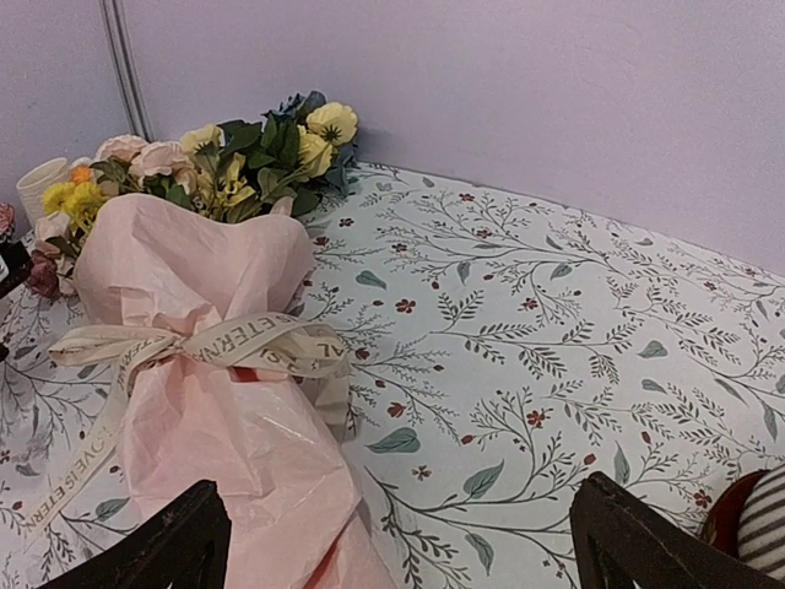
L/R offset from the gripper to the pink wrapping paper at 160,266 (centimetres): left 15.9
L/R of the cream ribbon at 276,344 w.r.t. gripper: left
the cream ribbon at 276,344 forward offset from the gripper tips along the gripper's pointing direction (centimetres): 13.2
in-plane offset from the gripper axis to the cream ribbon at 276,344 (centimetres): left 6.7 / down 3.7
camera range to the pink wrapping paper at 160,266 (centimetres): 25.2
